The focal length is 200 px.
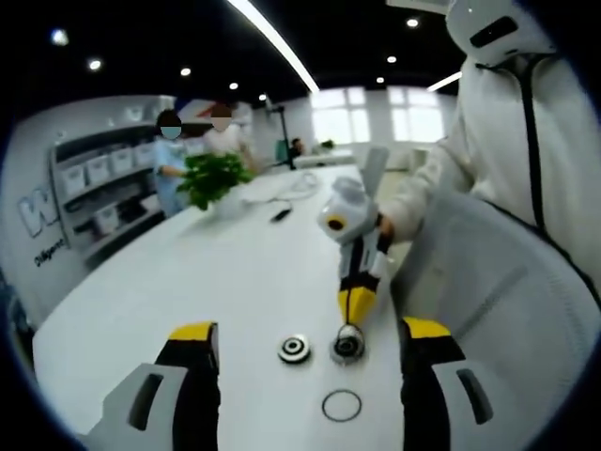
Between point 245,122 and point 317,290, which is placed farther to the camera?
point 245,122

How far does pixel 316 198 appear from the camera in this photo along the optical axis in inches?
35.32

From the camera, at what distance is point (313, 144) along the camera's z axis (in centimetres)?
468.9

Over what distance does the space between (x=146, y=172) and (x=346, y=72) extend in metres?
4.462

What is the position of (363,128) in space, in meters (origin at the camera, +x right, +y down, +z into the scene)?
(1.401, -2.478, 4.279)

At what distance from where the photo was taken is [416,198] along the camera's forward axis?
1.001 feet

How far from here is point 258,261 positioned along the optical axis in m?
0.474

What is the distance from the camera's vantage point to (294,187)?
1195mm

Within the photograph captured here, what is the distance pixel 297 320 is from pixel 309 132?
16.553 feet

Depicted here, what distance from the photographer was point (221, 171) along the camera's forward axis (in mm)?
723

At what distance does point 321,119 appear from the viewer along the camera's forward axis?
14.583ft

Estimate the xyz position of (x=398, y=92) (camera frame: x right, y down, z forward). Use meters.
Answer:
(2.295, -3.419, 3.716)

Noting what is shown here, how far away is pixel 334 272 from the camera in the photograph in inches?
15.40

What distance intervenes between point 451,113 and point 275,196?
17.802 feet

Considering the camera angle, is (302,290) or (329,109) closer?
(302,290)

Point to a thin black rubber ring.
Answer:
(340, 407)

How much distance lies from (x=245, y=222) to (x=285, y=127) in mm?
1690

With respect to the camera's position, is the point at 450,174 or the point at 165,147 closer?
the point at 450,174
